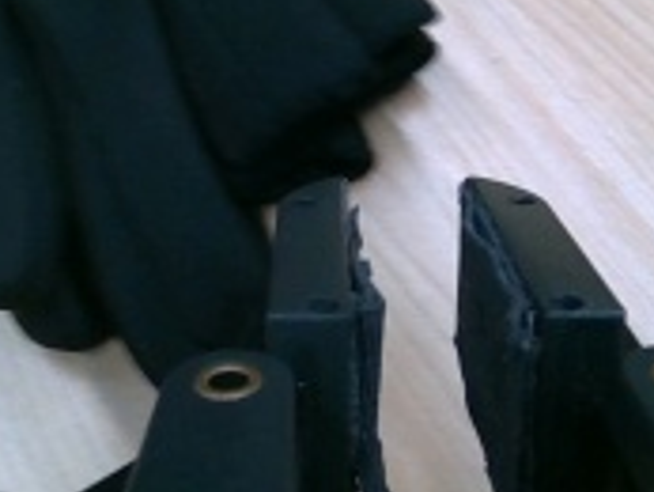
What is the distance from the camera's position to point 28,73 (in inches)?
6.09

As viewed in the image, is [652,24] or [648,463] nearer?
[648,463]

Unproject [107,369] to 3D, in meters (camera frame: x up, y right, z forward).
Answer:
(-0.022, -0.039, 0.148)

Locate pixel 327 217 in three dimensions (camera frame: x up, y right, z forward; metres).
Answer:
(0.003, 0.000, 0.093)

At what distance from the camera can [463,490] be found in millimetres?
140

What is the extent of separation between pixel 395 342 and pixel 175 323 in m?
0.043

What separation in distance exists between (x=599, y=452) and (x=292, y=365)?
0.095ft

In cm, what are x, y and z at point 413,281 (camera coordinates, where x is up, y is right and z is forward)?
(-0.7, 1.6, 15.6)

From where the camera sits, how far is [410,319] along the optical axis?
0.153 metres

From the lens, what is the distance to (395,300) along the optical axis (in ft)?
0.506

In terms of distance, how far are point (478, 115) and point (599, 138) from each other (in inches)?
1.01

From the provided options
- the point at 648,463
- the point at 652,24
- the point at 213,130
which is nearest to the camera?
the point at 648,463

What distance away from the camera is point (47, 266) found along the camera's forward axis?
0.456ft

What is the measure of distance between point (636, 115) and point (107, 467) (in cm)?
12.6

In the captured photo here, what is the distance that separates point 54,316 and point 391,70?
80 millimetres

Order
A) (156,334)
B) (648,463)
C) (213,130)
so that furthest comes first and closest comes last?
1. (213,130)
2. (156,334)
3. (648,463)

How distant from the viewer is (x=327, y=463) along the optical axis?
0.250ft

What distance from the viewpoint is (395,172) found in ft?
0.547

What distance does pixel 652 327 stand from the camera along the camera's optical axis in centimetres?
15.3

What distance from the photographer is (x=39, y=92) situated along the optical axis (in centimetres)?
15.4

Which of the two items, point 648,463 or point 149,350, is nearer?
point 648,463

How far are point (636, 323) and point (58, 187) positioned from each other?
4.27 inches
